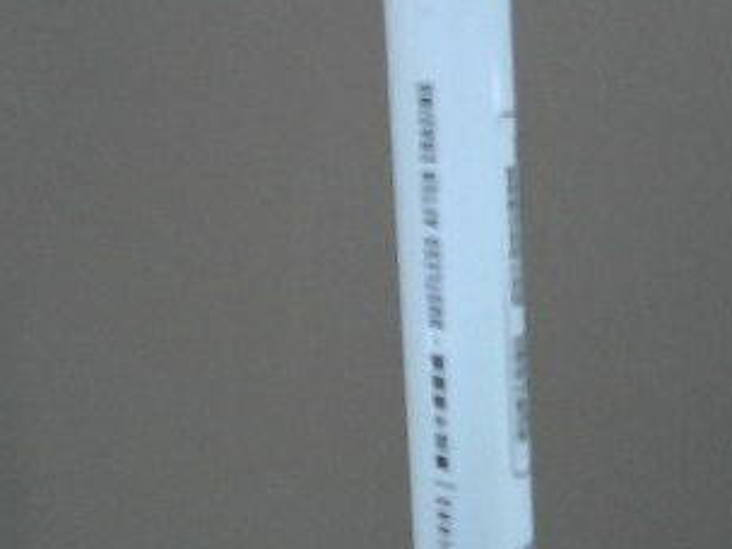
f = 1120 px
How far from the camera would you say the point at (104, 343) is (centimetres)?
~33cm.

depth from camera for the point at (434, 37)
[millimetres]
~116mm.

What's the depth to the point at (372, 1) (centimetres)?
~31cm.

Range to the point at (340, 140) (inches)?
~13in.

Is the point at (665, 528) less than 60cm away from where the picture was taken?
Yep.

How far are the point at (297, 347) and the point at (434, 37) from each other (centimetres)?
~22cm.

